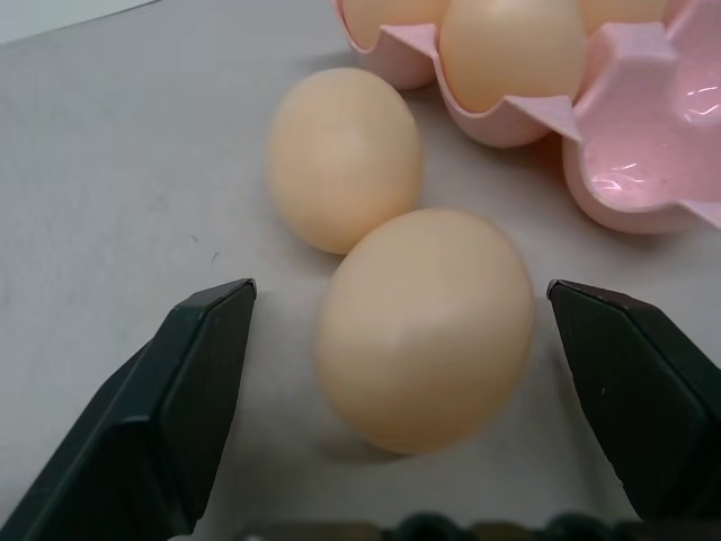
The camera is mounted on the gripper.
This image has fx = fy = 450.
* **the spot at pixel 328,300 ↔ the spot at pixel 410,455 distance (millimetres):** 34
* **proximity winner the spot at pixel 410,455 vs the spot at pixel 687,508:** spot at pixel 687,508
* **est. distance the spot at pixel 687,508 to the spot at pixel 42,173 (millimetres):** 166
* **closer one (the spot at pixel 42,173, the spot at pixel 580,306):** spot at pixel 580,306
